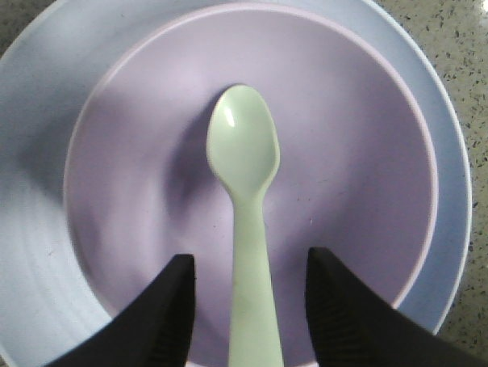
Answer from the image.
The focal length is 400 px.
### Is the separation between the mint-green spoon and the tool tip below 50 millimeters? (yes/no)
no

